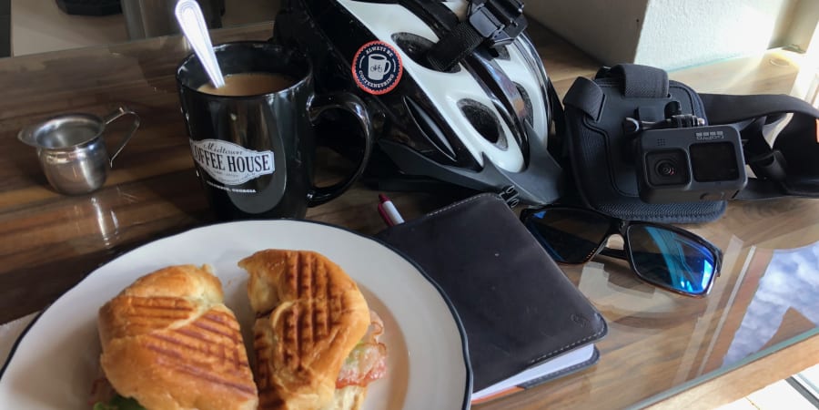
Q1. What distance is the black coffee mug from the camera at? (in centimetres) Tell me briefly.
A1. It's 50.7 centimeters away.

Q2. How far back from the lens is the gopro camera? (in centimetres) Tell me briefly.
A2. Around 56.5 centimeters.

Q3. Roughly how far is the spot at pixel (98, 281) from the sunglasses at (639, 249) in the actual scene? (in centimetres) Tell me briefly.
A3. Somewhere around 33.3 centimeters.

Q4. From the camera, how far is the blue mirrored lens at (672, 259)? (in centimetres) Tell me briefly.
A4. About 57.7 centimeters from the camera.

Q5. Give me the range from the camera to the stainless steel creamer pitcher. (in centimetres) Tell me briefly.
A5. About 56.7 centimeters.

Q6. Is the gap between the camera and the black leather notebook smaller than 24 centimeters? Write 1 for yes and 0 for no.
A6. 0

